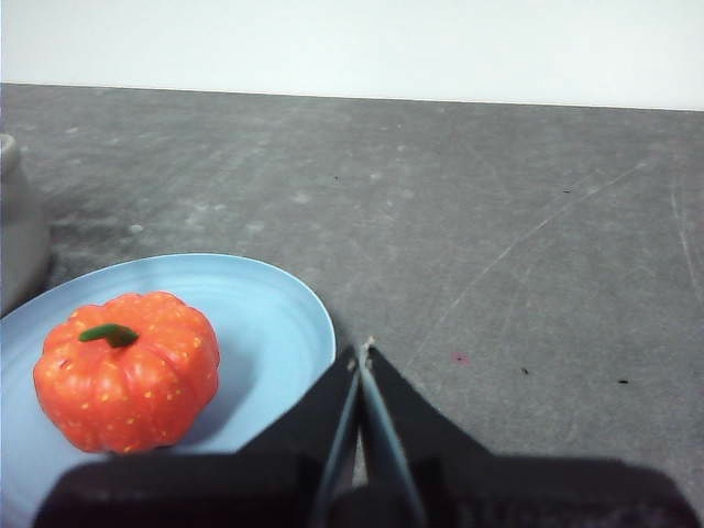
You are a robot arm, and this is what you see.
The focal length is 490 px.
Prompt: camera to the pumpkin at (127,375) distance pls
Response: 0.215m.

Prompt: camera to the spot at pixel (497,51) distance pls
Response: 0.686m.

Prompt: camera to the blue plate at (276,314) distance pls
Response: 0.320m.

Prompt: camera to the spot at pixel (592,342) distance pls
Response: 0.304m.

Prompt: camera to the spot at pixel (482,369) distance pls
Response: 0.288m.

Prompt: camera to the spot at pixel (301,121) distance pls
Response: 0.660m.

